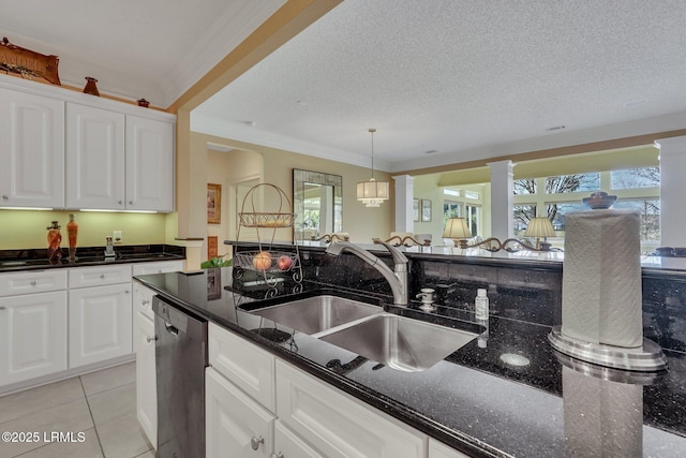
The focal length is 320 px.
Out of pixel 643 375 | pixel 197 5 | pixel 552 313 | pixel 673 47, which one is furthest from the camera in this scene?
pixel 673 47

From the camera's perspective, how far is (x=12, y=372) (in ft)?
7.29

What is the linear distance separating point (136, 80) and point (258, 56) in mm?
1790

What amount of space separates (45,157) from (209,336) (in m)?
2.53

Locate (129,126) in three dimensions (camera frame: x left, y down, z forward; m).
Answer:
(1.96, -0.95, 2.93)

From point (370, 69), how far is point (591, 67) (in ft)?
6.68

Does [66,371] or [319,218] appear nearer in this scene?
[66,371]

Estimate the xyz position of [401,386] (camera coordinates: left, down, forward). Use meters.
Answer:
(-0.11, 0.29, 0.59)

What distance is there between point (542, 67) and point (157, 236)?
4208 mm

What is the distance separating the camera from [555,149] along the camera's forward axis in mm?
5211

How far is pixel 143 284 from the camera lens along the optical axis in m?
1.67

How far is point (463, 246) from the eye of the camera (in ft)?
12.7

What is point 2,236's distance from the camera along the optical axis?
263cm

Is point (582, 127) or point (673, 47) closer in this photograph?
point (673, 47)

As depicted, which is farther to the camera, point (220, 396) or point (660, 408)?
point (220, 396)

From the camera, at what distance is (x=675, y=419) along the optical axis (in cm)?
48

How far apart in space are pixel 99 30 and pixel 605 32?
153 inches

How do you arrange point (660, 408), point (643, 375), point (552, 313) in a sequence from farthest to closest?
point (552, 313)
point (643, 375)
point (660, 408)

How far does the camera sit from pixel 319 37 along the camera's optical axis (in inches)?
98.3

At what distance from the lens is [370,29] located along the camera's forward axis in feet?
7.89

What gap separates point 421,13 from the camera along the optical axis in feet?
7.32

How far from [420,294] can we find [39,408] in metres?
2.60

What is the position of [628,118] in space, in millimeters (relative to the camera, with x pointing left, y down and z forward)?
(-3914, -1513, 4363)
